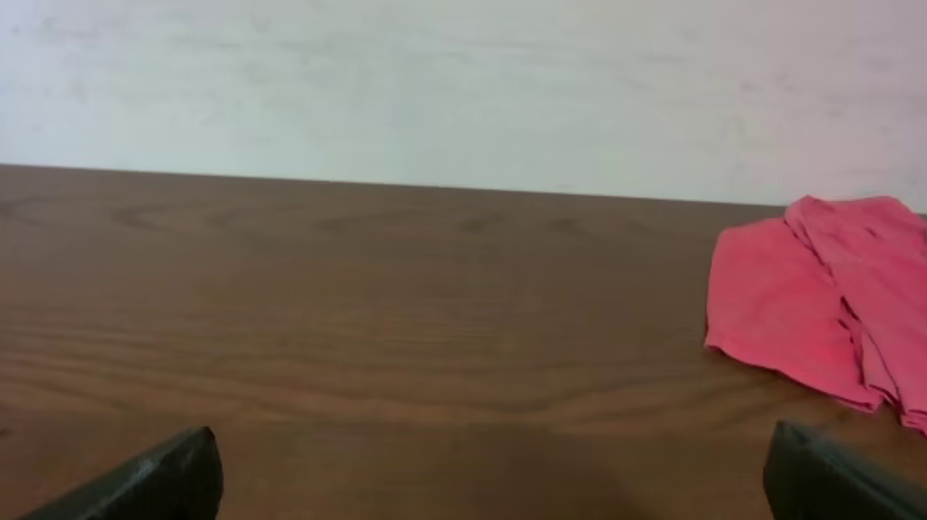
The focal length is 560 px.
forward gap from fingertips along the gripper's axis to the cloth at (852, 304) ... 31.6 centimeters.
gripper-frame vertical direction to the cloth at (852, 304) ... Down.
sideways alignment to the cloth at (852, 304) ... Right: 28.8 centimeters.
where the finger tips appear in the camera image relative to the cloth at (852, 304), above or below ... Below.
